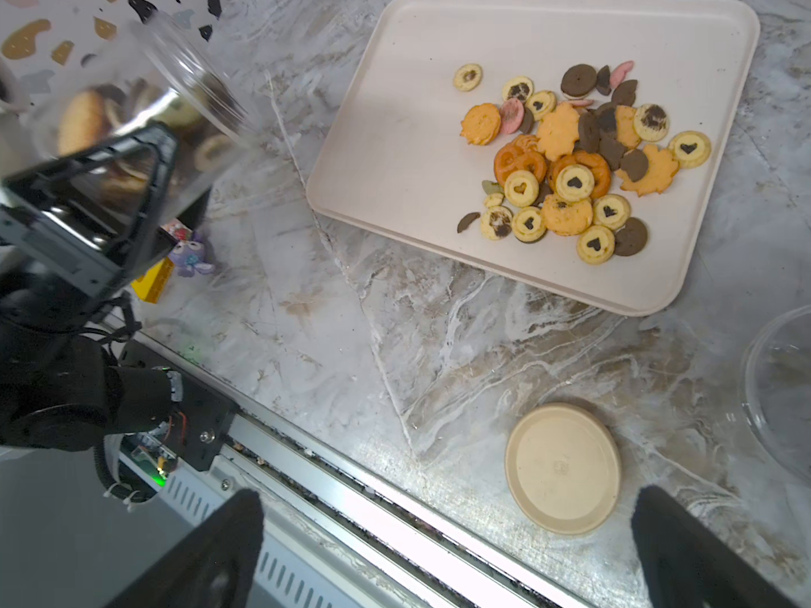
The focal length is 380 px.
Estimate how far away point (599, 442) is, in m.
0.271
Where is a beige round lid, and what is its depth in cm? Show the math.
Position in the image: (562, 461)
Edge pixels: (505, 468), (620, 468)
Span in the image = 620 - 505 = 115 px
Actual span ≈ 8.0 cm
Distance from the camera = focal length × actual span / span in the image = 380 × 8.0 / 115 = 26.4 cm
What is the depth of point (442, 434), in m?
0.326
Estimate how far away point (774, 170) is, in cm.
28.9
